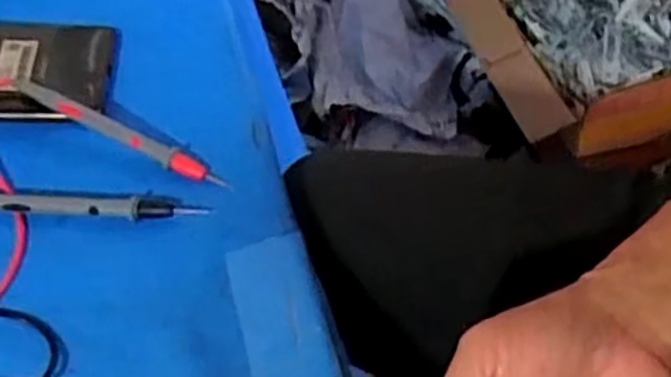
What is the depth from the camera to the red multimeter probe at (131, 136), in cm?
47.6
